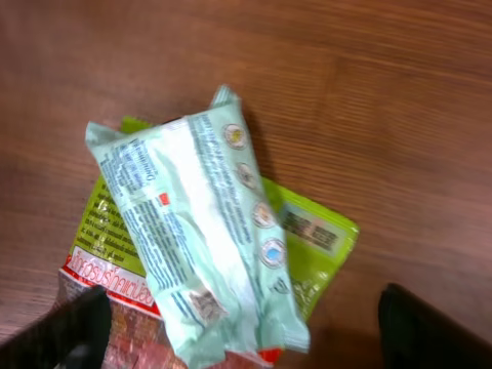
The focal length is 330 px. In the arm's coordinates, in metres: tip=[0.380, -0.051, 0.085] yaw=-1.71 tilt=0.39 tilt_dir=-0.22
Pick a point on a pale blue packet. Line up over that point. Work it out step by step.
Pale blue packet: at (178, 167)
Where the gripper would land: (240, 250)
Gap right in the picture ≈ -0.028 m
Gap up in the picture ≈ 0.039 m
Picture right, in the arm's axes = (cos(yaw), sin(yaw)) = (cos(-1.71), sin(-1.71)) = (-0.139, -0.990)
Picture up, in the arm's axes = (-sin(yaw), cos(yaw)) = (0.990, -0.139)
Move = gap right · picture right + gap up · picture up = -0.028 · (-0.139, -0.990) + 0.039 · (0.990, -0.139) = (0.043, 0.022) m
Goal = tip + move = (0.380, -0.051) + (0.043, 0.022) = (0.423, -0.029) m
Distance to move = √(0.043² + 0.022²) = 0.048 m
Lined up before the move (within 0.02 m)? 0.048 ≥ 0.02, so no
